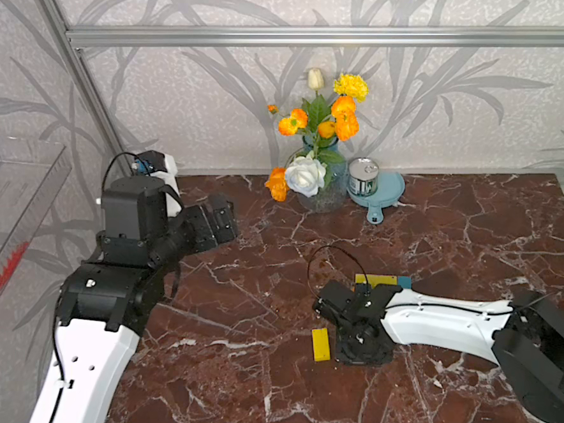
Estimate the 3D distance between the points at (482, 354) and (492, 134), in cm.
77.4
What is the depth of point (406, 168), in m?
1.273
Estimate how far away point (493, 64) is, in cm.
104.5
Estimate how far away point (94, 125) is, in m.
1.102
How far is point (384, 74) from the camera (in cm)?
106.0
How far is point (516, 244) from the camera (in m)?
1.091
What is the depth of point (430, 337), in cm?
60.5
